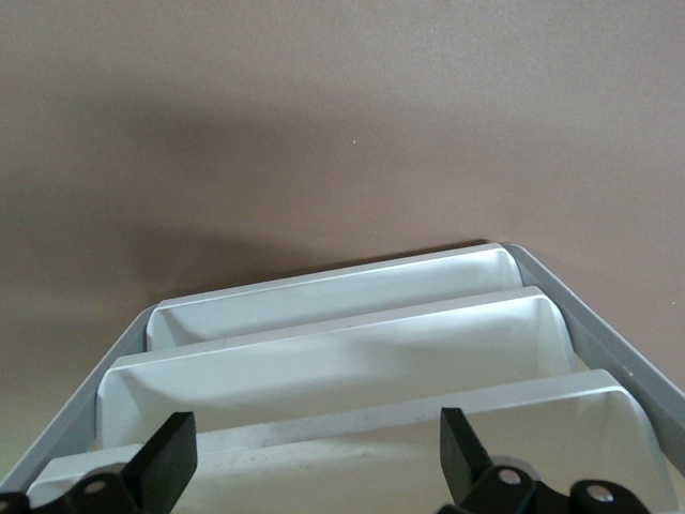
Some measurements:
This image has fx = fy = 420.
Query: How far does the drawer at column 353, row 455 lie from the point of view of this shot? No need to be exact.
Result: Estimated at 17 cm.
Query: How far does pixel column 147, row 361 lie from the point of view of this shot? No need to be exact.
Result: Estimated at 24 cm.
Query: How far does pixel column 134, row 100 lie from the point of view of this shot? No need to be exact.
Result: Estimated at 25 cm.
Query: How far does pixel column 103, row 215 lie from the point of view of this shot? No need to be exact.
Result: Estimated at 28 cm.
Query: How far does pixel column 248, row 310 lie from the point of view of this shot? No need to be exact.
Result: Estimated at 30 cm.
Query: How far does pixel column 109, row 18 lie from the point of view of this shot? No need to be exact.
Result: Estimated at 23 cm.
